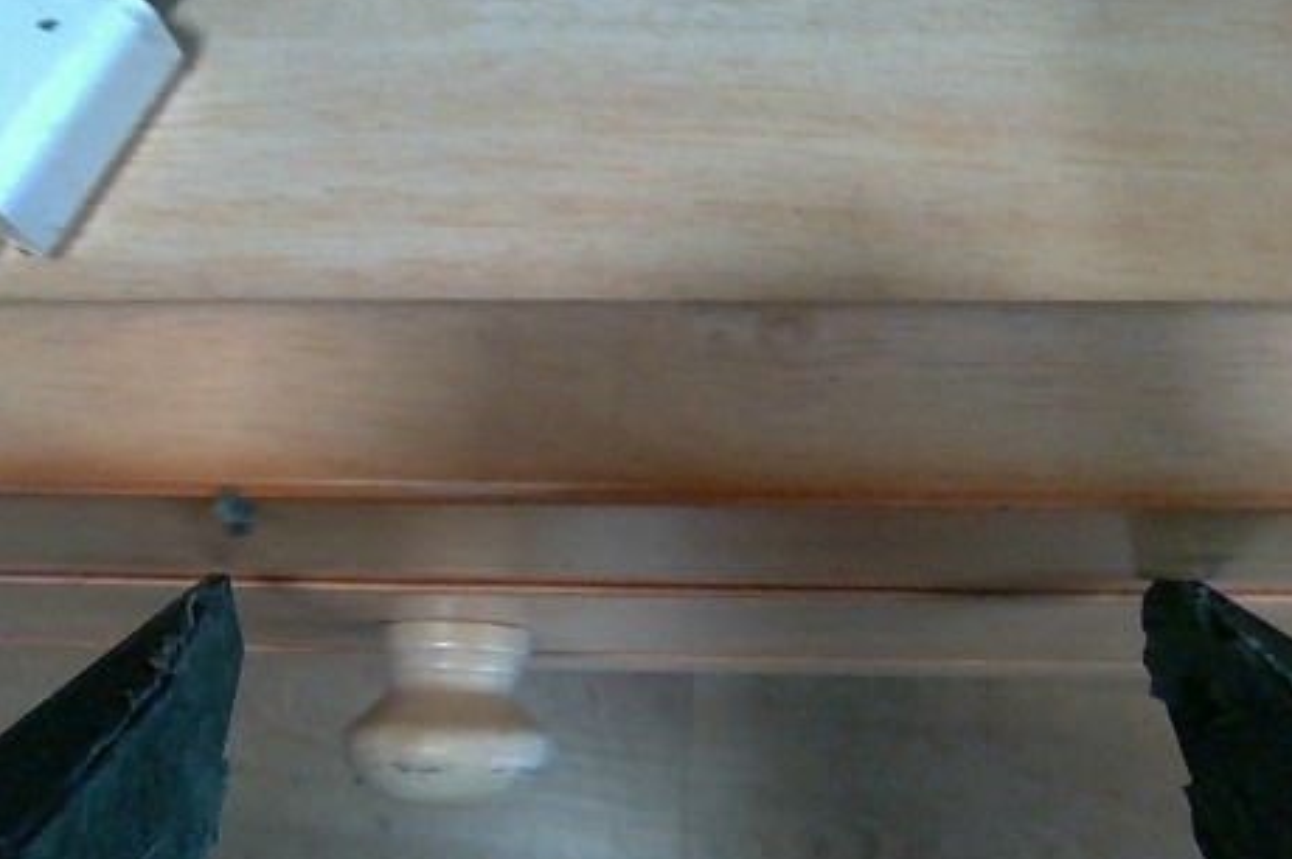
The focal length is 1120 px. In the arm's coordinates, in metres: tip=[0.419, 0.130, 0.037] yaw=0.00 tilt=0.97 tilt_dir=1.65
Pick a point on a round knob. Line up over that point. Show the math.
Round knob: at (450, 700)
Where the gripper would land: (671, 603)
Error right in the image ≈ -0.022 m
Error up in the image ≈ -0.006 m
Image right, in the arm's axes = (cos(yaw), sin(yaw)) = (cos(0.00), sin(0.00)) = (1.000, 0.000)
Image up, in the arm's axes = (-sin(yaw), cos(yaw)) = (0.000, 1.000)
Move = error right × image right + error up × image up = -0.022 × (1.000, 0.000) + (-0.006) × (0.000, 1.000) = (-0.022, -0.006) m
Target = tip + move = (0.419, 0.130) + (-0.022, -0.006) = (0.397, 0.124) m
Length of the move = √((-0.022)² + (-0.006)²) = 0.023 m
Already lined up (within 0.02 m)? 0.023 ≥ 0.02, so no
